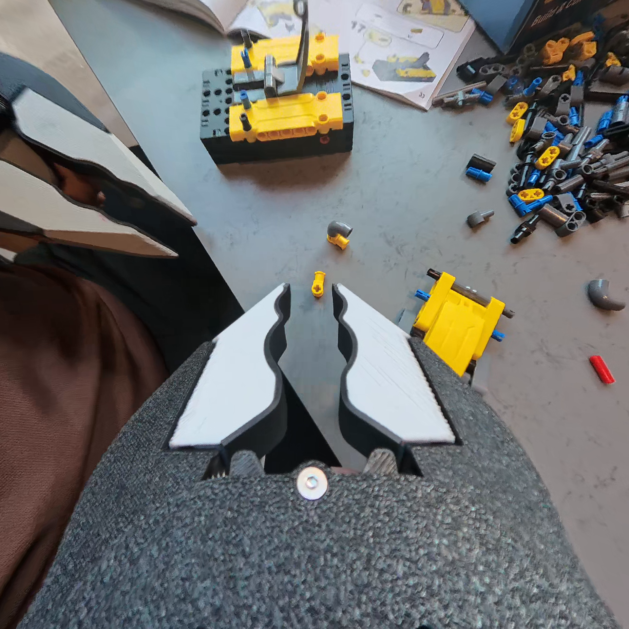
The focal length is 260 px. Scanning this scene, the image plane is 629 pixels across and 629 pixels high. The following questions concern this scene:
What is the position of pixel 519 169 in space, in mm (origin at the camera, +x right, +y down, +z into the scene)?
(140, -99, 181)

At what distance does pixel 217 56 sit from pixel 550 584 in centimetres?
33.9

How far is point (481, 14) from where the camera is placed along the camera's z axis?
0.650 feet

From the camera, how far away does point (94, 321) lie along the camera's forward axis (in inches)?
8.69

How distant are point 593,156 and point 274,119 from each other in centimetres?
21.0

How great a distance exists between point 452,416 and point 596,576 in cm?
16.9

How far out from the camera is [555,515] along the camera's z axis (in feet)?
0.168

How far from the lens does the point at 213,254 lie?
19.1cm

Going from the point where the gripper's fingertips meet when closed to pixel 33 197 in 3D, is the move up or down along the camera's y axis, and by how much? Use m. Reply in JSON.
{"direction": "up", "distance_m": 0.049}

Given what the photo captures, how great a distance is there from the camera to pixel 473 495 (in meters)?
0.054

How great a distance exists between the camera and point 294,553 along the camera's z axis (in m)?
0.043

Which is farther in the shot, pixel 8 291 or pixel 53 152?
pixel 8 291

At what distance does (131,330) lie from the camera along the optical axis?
25.5 cm

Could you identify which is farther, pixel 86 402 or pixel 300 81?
pixel 86 402

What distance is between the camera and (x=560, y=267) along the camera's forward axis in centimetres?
16.8

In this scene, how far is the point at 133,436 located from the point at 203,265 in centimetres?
28.0

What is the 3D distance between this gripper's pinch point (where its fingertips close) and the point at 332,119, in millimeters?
108

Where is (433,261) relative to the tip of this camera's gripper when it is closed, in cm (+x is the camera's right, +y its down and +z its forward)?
(8.0, -2.1, 2.4)

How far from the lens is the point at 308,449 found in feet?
0.690

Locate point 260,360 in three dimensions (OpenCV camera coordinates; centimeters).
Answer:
(-1.7, 1.5, 8.6)

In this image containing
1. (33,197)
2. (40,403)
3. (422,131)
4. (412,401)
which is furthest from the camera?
(422,131)

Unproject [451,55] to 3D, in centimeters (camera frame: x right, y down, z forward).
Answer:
(10.5, -19.8, 20.2)

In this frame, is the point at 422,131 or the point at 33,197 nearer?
the point at 33,197

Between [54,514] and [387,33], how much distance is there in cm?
40.6

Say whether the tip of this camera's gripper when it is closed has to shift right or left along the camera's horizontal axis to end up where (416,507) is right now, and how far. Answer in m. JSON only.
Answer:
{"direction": "right", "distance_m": 0.019}

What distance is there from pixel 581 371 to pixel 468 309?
3.08 inches

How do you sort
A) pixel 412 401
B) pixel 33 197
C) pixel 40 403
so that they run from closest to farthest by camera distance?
pixel 412 401 → pixel 33 197 → pixel 40 403
